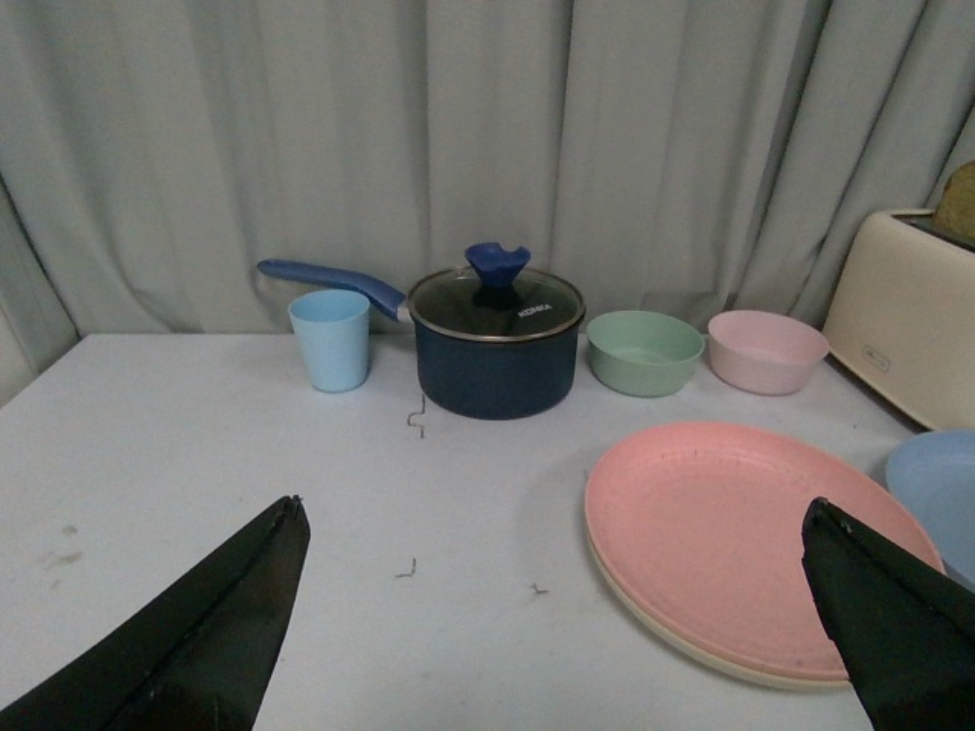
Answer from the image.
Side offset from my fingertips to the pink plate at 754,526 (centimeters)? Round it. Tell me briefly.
Measured left/right from the fingertips, the pink plate at 754,526 sits 19 centimeters right.
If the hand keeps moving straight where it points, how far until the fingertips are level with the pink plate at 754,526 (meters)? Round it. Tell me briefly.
To be level with the pink plate at 754,526, the gripper must still advance 0.25 meters.
